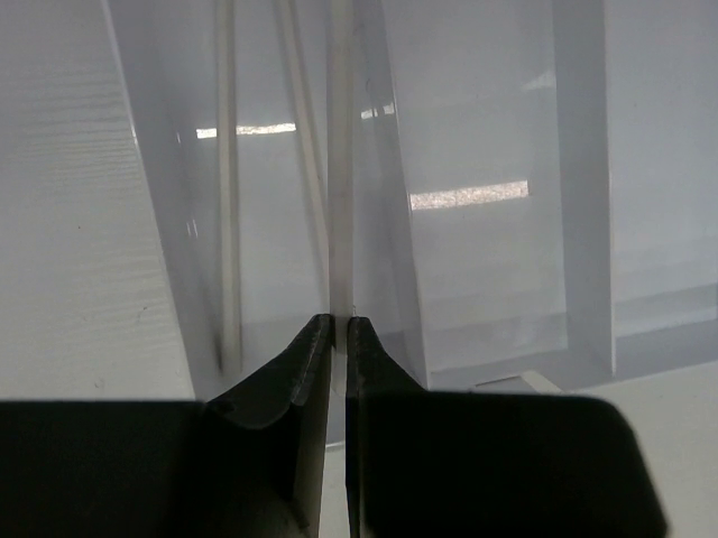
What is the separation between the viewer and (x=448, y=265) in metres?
0.194

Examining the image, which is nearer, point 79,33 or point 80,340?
point 79,33

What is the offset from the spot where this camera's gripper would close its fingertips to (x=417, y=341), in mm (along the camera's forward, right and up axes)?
(50, 34, -13)

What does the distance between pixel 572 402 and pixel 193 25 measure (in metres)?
0.183

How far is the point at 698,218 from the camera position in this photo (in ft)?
0.664

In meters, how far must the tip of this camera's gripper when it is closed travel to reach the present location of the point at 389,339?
0.055

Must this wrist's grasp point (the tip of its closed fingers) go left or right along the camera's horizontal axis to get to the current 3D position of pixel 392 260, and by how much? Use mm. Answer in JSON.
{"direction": "right", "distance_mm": 22}

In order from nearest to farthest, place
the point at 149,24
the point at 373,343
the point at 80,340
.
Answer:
the point at 373,343 → the point at 149,24 → the point at 80,340

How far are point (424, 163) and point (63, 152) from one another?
0.144 meters

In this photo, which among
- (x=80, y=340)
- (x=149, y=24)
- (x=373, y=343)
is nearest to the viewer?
(x=373, y=343)

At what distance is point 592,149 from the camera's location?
18.9 centimetres

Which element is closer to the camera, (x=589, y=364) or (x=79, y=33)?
(x=79, y=33)

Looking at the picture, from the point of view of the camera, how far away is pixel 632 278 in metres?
0.206

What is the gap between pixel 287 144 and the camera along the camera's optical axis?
17.6 cm

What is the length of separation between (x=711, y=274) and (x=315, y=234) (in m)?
0.192

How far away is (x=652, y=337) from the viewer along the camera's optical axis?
0.215 m

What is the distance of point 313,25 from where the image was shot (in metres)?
0.167

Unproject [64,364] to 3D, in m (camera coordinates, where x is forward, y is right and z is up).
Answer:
(0.189, -0.126, -0.039)

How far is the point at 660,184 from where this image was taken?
19.7 cm

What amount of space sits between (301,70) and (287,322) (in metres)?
0.104

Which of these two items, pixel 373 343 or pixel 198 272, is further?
pixel 198 272

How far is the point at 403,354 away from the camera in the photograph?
201 mm

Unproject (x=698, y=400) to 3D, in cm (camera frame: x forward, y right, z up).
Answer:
(23.0, 18.2, -6.6)

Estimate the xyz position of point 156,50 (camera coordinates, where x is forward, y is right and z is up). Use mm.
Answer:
(164, -75, 85)

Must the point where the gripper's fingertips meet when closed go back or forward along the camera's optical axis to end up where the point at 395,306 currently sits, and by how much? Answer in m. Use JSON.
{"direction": "forward", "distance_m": 0.046}

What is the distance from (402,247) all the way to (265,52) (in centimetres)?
9.5

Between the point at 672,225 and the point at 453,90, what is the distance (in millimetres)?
122
